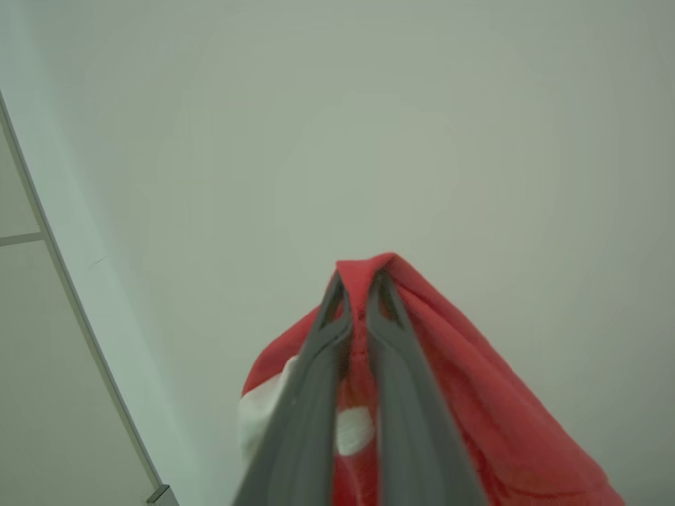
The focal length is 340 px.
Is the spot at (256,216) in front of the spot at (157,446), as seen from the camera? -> yes
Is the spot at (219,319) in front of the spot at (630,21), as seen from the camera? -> no
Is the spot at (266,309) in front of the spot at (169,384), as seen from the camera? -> yes
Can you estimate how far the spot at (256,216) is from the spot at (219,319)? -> 20.8 cm
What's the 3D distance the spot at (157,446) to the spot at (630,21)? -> 102.7 cm
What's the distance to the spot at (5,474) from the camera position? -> 48.3 cm
